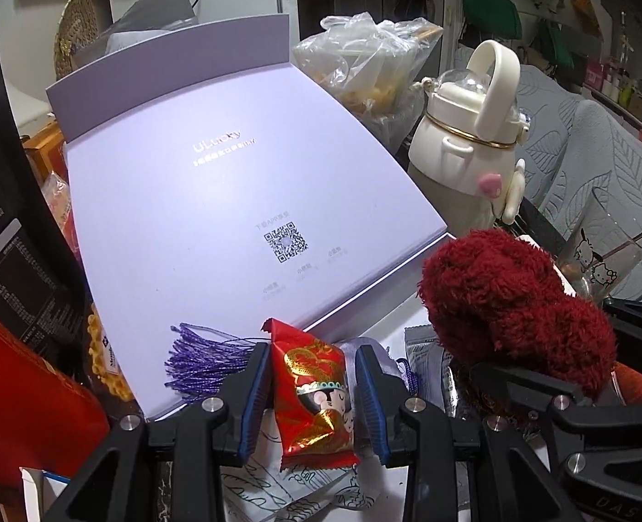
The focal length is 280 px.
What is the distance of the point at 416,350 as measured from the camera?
0.173 metres

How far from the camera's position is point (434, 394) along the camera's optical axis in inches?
5.16

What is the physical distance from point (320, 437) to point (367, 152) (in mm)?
185

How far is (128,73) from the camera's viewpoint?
0.145 m

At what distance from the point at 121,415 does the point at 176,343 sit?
11.0cm

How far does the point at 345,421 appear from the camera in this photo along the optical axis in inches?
4.16

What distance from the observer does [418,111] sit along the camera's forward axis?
30.9 centimetres

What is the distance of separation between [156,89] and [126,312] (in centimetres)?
18.2

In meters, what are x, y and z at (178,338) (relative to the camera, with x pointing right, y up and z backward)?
(-0.069, -0.037, -0.121)

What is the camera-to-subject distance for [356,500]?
110 millimetres

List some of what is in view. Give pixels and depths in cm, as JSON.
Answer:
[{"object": "red foil sweet packet", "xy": [312, 399], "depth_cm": 10.1}, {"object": "open lilac gift box", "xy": [239, 225], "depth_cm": 15.1}, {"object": "purple tassel", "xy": [202, 362], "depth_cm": 11.6}]

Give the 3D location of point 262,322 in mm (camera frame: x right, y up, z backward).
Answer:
(-29, -30, -135)

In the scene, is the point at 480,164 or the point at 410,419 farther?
the point at 480,164

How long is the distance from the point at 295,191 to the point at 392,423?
13.8 centimetres

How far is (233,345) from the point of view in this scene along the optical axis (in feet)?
0.411

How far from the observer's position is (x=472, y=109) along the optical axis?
0.156m

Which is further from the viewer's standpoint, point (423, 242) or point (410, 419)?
point (423, 242)

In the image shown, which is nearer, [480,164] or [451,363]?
[451,363]
